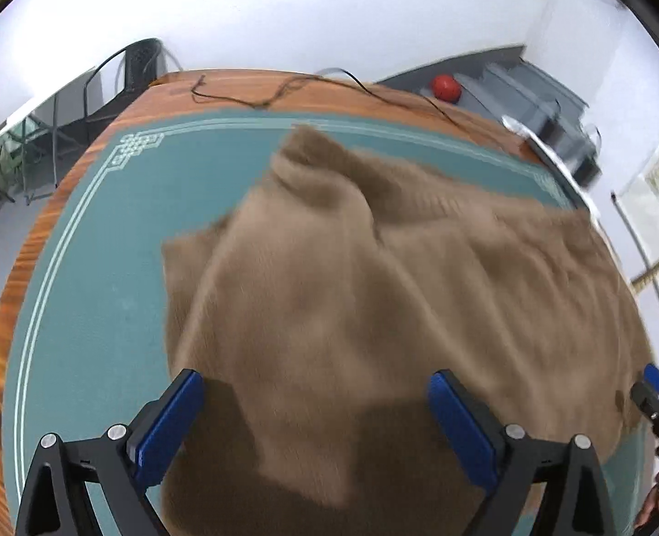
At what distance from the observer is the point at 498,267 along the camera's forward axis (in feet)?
0.570

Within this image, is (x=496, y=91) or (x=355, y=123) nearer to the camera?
(x=355, y=123)

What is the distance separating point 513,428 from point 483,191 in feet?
0.812

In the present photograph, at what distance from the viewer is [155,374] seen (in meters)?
0.145

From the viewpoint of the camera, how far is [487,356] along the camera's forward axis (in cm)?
14.1

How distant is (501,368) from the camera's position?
0.137m

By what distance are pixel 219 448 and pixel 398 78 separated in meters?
1.993

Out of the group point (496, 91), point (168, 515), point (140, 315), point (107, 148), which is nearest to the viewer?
point (168, 515)

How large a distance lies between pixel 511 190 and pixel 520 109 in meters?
1.425

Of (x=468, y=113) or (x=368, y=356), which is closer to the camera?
(x=368, y=356)

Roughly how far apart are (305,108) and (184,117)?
17.4cm

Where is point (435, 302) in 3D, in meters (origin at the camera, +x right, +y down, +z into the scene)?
(0.062, 0.019, 0.156)

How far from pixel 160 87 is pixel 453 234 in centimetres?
59.3

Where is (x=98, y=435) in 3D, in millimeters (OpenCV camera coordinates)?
(-151, 106, 112)

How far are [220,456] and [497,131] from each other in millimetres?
657

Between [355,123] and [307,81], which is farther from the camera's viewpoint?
[307,81]

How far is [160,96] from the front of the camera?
37.6 cm

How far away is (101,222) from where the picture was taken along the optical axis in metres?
0.205

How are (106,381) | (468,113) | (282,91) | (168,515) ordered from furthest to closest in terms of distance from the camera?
1. (468,113)
2. (282,91)
3. (106,381)
4. (168,515)

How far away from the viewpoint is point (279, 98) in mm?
376

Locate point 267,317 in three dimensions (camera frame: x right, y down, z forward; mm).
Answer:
(-30, 24, 132)

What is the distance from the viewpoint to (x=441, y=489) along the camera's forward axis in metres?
0.094

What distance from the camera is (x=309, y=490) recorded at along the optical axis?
94 millimetres
